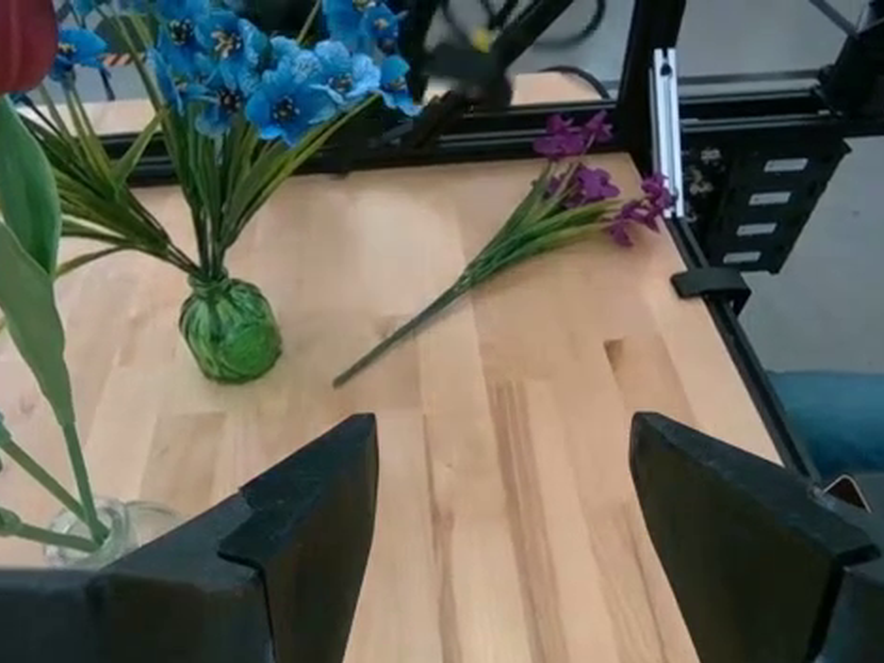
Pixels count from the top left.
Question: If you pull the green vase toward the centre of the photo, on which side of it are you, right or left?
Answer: right

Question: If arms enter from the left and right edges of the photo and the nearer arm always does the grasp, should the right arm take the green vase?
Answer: no

